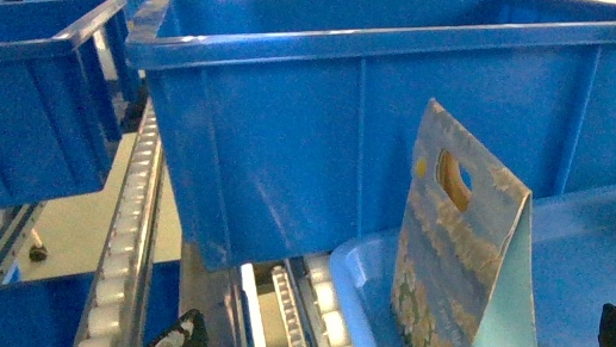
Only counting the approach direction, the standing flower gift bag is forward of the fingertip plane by 9.8 cm.
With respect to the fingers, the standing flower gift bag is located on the right.
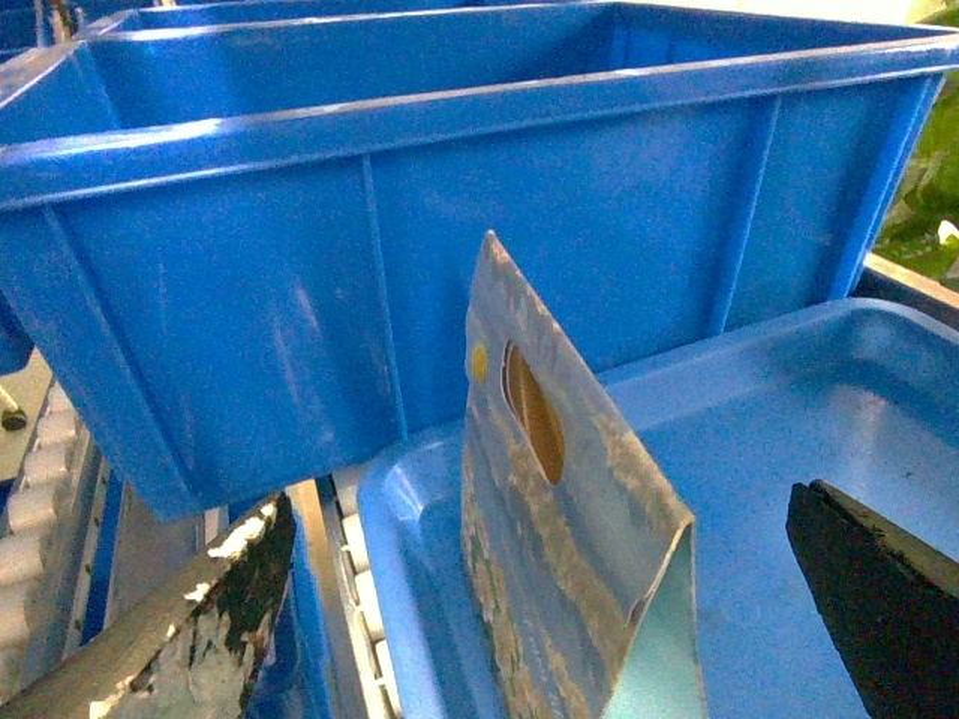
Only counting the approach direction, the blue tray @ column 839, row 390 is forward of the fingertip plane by 22.3 cm.
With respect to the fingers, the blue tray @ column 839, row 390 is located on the right.
